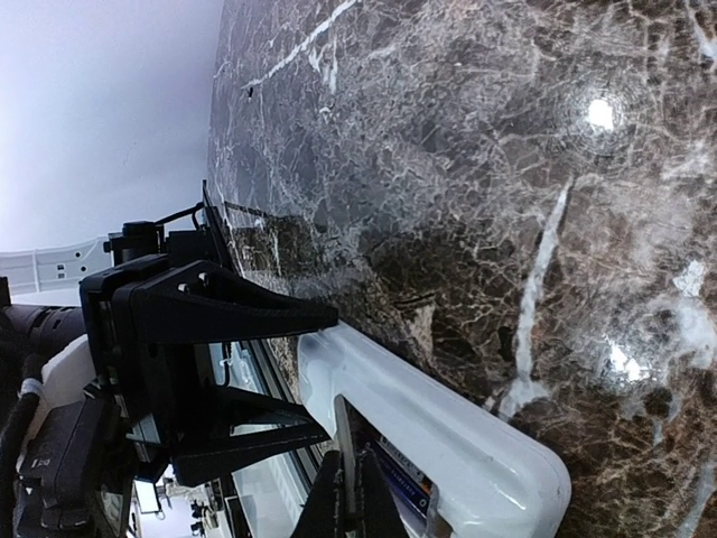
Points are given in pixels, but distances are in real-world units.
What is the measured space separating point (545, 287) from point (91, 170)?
705 mm

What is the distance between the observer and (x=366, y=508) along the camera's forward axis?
2.59 inches

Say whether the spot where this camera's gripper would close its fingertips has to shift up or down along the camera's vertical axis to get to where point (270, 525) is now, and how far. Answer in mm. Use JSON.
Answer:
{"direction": "down", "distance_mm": 238}

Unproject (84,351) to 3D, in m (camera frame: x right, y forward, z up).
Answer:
(-0.108, 0.130, -0.033)

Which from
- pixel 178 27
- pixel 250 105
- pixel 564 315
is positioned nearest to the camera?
pixel 564 315

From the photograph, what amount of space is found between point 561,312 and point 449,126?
0.057m

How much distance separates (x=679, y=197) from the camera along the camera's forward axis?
47 millimetres

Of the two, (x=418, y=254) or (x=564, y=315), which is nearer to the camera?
(x=564, y=315)

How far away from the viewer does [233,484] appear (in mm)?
672

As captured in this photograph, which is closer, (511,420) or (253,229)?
(511,420)

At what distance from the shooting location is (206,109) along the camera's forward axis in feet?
1.898

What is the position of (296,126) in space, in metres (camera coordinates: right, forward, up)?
(-0.029, 0.204, 0.081)

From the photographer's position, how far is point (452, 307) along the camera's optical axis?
0.103m

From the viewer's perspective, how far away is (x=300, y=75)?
0.193 m

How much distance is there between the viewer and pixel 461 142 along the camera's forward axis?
0.095 meters

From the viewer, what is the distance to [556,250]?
0.236 ft

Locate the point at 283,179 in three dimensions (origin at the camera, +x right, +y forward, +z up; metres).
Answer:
(-0.039, 0.228, 0.055)

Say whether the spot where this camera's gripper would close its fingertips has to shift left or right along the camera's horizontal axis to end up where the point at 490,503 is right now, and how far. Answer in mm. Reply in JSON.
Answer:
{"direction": "right", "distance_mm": 31}

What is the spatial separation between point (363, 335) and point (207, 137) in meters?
0.582

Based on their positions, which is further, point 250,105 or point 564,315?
point 250,105

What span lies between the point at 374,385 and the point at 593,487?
69 mm

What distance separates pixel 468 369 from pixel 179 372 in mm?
134

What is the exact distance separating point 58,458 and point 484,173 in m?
0.130

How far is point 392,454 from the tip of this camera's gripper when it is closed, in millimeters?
14

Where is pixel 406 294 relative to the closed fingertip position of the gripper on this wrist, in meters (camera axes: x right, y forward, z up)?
(0.018, 0.029, 0.044)

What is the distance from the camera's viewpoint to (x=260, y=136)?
273 millimetres

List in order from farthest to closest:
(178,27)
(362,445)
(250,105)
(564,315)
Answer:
(178,27) → (250,105) → (362,445) → (564,315)
